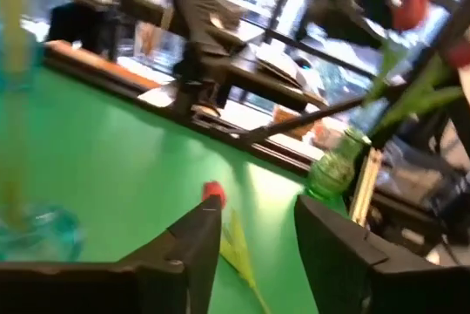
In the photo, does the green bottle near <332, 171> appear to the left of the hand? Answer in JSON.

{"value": false}

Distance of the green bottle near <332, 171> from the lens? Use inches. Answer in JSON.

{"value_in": 19.5}

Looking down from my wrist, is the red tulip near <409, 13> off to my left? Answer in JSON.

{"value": false}

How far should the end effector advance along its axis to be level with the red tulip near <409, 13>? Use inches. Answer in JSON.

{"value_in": 11.4}

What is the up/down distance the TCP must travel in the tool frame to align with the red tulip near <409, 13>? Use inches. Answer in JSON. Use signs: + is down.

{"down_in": -4.2}

